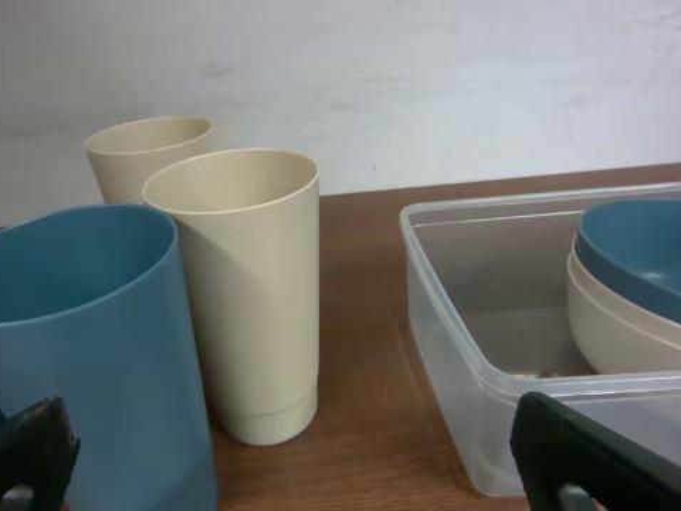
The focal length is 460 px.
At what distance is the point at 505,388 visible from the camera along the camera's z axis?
21.1cm

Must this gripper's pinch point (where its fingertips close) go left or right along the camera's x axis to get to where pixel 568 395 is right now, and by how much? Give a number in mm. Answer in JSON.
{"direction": "right", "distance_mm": 108}

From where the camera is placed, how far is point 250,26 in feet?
1.76

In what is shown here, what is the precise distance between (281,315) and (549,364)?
8.55 inches

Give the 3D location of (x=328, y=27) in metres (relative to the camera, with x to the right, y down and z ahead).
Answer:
(-0.016, -0.273, 0.551)

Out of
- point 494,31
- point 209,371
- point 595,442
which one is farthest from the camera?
point 494,31

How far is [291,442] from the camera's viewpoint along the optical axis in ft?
0.96

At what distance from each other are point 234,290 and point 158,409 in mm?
66

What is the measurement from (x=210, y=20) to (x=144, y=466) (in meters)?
0.50

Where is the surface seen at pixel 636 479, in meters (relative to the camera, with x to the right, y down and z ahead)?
(0.040, 0.031, 0.066)

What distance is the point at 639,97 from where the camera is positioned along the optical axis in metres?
0.65

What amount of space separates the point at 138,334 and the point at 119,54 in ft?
1.59

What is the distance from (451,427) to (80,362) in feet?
0.72

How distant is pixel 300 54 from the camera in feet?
1.84

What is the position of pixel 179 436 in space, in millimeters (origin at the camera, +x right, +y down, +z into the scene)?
(-74, 83, 203)

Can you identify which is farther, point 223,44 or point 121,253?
point 223,44

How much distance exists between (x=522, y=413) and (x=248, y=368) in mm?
187

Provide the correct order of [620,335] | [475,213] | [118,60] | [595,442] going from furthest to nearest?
[118,60] → [475,213] → [620,335] → [595,442]

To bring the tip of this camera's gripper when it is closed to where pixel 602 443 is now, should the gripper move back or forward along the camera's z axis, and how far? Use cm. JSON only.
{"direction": "back", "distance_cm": 2.1}

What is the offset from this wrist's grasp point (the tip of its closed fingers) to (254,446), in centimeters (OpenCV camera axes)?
(-4.5, 8.8, 19.4)

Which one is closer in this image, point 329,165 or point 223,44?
point 223,44

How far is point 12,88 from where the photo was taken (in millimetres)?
520

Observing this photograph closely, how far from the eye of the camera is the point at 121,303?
6.29 inches

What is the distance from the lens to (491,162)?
0.67 m

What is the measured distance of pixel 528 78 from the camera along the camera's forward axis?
2.023 feet

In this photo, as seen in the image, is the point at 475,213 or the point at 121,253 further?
the point at 475,213

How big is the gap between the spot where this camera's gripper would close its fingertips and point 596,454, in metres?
0.05
